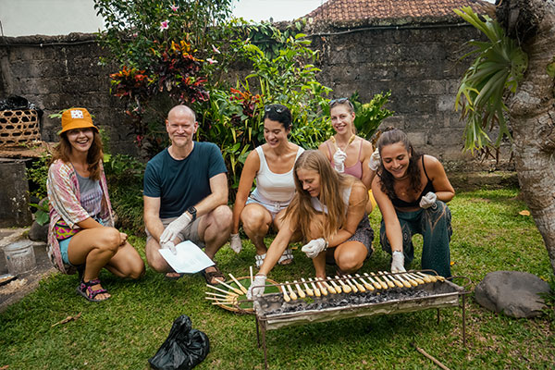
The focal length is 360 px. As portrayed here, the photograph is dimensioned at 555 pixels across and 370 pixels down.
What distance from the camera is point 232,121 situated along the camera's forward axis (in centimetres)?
470

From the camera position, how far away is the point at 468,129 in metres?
2.62

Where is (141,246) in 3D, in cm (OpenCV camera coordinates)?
(-163, 74, 430)

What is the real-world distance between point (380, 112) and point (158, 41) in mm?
3258

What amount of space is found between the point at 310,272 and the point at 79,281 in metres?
2.14

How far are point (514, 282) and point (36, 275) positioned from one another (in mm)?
4139

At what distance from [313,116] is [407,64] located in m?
2.43

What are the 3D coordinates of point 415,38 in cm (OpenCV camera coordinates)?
(238, -252, 620)

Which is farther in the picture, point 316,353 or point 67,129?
point 67,129

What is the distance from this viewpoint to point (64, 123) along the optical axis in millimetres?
2908

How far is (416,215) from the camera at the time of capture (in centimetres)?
293

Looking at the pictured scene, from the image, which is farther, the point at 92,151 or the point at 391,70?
the point at 391,70

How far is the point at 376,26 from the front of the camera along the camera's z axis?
6.16m

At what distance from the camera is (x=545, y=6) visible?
6.91ft

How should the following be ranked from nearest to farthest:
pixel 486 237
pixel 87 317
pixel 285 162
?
pixel 87 317, pixel 285 162, pixel 486 237

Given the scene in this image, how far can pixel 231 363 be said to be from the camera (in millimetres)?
2172

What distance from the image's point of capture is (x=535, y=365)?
2029mm

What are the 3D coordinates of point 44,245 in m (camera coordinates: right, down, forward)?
(-2.82, 0.74, 4.37)

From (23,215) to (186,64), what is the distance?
3195 mm

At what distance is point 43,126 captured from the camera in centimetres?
644

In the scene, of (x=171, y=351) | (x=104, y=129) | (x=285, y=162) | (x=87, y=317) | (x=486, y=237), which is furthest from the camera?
(x=104, y=129)

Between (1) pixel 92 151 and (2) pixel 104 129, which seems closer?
(1) pixel 92 151

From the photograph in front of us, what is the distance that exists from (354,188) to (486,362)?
1.39 meters
